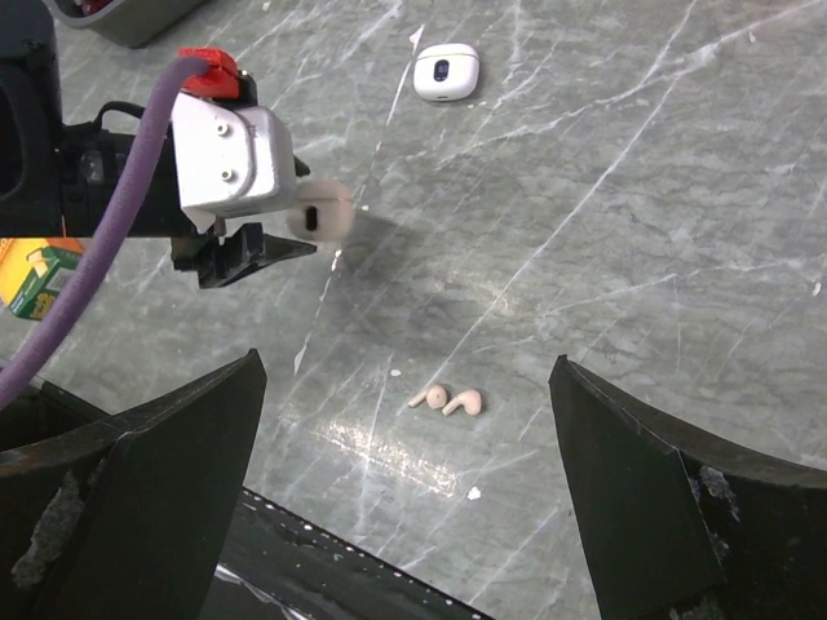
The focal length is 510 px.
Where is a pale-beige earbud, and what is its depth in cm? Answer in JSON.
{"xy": [469, 399], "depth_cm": 36.6}
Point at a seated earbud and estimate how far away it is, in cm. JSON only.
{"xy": [323, 213], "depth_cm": 35.4}
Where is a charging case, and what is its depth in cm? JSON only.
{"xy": [446, 70], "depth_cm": 40.7}
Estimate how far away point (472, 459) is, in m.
0.37
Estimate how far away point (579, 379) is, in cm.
12.3
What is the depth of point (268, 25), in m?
0.51
